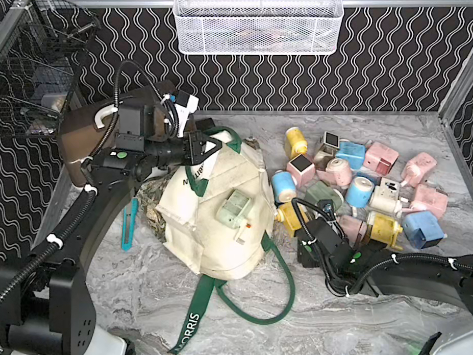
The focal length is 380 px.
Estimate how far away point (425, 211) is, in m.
0.958
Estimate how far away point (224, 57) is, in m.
1.124
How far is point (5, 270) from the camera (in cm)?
43.1
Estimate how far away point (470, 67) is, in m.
1.095
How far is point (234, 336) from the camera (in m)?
0.818
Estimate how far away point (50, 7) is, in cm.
94.3
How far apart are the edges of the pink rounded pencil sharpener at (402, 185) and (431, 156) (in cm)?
10.9
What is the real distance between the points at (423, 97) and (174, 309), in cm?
97.5
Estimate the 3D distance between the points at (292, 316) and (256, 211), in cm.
26.9
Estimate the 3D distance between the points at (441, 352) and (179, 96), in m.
0.640
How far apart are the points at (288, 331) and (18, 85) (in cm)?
86.6
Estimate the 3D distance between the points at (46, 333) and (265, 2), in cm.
80.9
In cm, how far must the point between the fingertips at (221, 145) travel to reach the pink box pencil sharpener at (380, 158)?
49.5
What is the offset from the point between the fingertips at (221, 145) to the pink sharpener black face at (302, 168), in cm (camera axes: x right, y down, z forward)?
20.1, 5.6, 19.2
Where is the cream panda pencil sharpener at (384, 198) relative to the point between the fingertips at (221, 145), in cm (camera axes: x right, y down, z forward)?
41.1, 13.3, 17.6
